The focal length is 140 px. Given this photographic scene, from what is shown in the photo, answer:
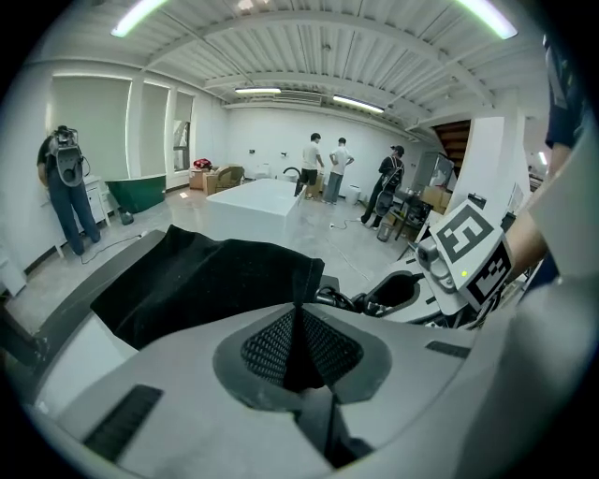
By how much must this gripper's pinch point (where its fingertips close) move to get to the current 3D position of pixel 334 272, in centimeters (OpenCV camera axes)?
(38.6, 33.6, 135.4)

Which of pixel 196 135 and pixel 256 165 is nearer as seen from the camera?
pixel 196 135

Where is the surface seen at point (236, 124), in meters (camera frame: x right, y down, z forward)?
(-2.112, -3.847, 3.898)

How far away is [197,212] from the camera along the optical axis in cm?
209.2

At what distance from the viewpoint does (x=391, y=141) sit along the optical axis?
11.765 ft

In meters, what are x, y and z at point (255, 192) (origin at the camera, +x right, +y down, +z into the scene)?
(-0.454, -0.481, 1.467)

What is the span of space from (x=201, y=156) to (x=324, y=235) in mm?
4319

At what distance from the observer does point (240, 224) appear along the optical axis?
44.60 inches

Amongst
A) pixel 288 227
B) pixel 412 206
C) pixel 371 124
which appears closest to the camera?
pixel 288 227

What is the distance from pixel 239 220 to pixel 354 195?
403.3cm

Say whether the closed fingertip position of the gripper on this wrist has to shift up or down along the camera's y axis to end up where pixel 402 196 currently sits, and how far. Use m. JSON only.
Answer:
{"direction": "up", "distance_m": 0.827}

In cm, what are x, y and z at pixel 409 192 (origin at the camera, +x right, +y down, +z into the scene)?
(222.2, -88.2, 232.5)

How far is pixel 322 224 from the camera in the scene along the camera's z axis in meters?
2.50

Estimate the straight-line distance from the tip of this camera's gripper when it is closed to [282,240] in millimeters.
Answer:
1025

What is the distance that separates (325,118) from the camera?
357.6 cm

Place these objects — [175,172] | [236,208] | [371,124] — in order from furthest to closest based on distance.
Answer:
1. [371,124]
2. [175,172]
3. [236,208]

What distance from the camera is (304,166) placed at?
131.23 inches

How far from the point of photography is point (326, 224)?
2.51 metres

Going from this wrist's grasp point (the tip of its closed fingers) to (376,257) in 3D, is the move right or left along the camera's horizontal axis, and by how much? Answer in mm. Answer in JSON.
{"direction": "right", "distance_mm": 1113}

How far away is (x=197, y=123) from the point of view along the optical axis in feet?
9.25

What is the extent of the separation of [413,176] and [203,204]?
626.8 centimetres

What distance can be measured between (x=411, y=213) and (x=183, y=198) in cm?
482.4

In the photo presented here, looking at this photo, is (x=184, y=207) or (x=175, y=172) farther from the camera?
(x=175, y=172)

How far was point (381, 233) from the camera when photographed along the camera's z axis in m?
2.37

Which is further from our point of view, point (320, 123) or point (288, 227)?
point (320, 123)

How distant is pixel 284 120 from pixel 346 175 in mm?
2693

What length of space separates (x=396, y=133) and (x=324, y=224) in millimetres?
4105
